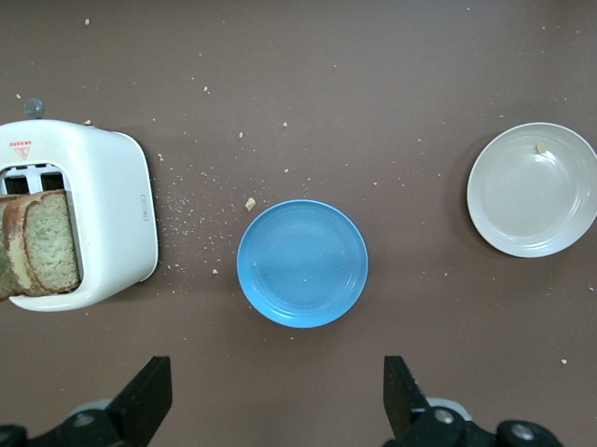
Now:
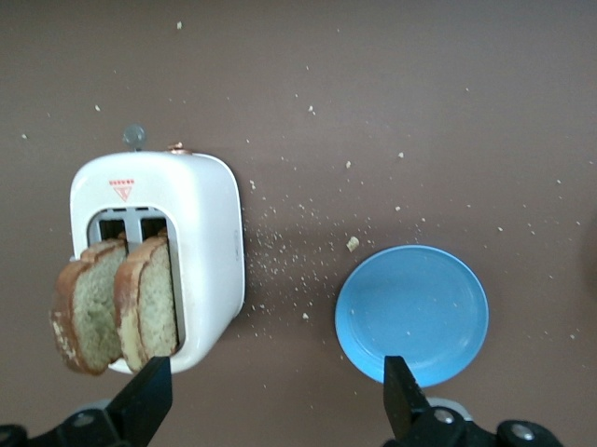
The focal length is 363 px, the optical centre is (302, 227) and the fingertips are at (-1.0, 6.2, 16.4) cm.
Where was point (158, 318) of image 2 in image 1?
[53, 253]
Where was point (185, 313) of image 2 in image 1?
[81, 252]
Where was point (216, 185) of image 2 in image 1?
[114, 150]
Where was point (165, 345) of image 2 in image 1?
[61, 276]
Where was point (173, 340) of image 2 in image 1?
[72, 276]
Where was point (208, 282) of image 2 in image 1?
[103, 226]
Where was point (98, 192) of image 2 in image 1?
[1, 153]
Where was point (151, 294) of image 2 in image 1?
[44, 230]
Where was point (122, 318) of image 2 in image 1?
[10, 242]
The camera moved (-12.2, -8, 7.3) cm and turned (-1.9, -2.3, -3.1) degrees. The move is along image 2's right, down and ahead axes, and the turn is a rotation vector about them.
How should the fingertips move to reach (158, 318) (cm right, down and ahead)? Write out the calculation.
Same point in image 1: (53, 253)
Lens distortion: small
Without the rotation = (53, 253) rotated by (1.9, 2.3, 3.1) degrees = (73, 228)
Shift in y = 228 − 318 = -90 px
Pixels from centre = 228 − 227 = 1 px
Depth = (focal length × move down − pixels from centre × move ahead) ÷ shift = (363 × (-8) − 1 × 7.3) ÷ (-90) = (-2904 − 7.3) ÷ (-90) = -2911.3 ÷ (-90) = 32.3 cm
Right of the camera = (x − centre x) × depth ÷ focal length = (158 − 302) × 32.3 ÷ 363 = -12.8 cm
Down from the camera = (y − centre y) × depth ÷ focal length = (318 − 227) × 32.3 ÷ 363 = 8.1 cm
Offset = (right, down, depth) − fingertips = (-12.8, 8.1, 32.3) − (-1.0, 6.2, 16.4) = (-11.8, 1.9, 15.9) cm
Between the fingers? no
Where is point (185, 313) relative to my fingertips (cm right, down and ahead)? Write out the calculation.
Same point in image 1: (81, 252)
Lens distortion: small
Without the rotation = (81, 252) rotated by (1.9, 2.3, 3.1) degrees = (100, 228)
Shift in x = 100 − 185 = -85 px
Pixels from centre = 100 − 302 = -202 px
Depth = (focal length × move right − pixels from centre × move ahead) ÷ shift = (363 × (-12.2) − (-202) × 7.3) ÷ (-85) = (-4428.6 − (-1474.6)) ÷ (-85) = -2954 ÷ (-85) = 34.8 cm
Right of the camera = (x − centre x) × depth ÷ focal length = (185 − 302) × 34.8 ÷ 363 = -11.2 cm
Down from the camera = (y − centre y) × depth ÷ focal length = (313 − 227) × 34.8 ÷ 363 = 8.2 cm
Offset = (right, down, depth) − fingertips = (-11.2, 8.2, 34.8) − (-1.0, 6.2, 16.4) = (-10.2, 2.0, 18.4) cm
Between the fingers? no
